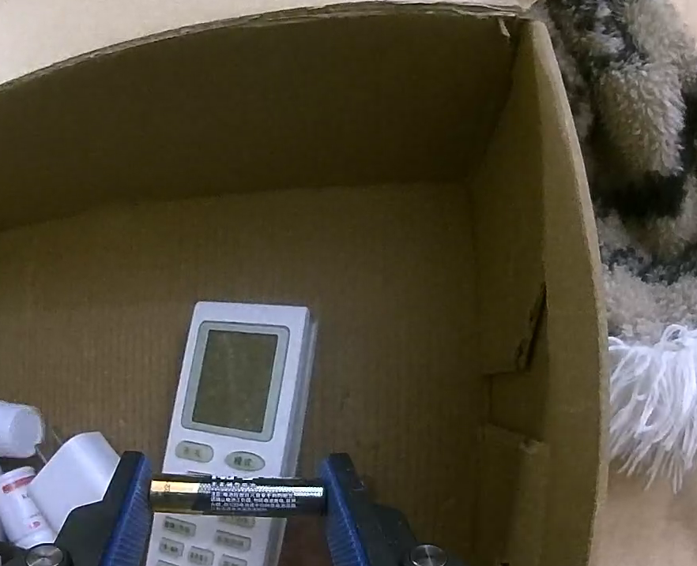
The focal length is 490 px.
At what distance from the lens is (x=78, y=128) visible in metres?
0.132

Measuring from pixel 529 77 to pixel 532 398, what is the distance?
81 mm

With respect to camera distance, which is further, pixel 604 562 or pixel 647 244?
pixel 647 244

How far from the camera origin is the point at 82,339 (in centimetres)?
19.1

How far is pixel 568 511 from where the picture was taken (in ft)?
0.294

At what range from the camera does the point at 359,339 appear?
0.184 meters

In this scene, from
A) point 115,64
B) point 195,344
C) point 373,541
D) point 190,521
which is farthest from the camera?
point 195,344

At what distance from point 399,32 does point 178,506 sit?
0.411ft

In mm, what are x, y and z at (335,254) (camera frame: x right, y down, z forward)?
(-5, -11, 192)

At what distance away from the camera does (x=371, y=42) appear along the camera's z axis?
0.362ft

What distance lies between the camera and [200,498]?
10.1 cm

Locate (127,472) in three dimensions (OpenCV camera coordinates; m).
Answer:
(-0.049, 0.043, 0.095)

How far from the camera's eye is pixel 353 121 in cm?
14.8

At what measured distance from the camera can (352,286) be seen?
0.189m

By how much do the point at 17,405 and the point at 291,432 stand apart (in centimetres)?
12.9

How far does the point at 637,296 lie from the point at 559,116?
0.374 feet

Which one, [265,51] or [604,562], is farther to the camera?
[604,562]

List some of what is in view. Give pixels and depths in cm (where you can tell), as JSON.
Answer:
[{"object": "open cardboard box", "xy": [533, 285], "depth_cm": 12.2}, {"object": "white remote control", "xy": [234, 468]}]
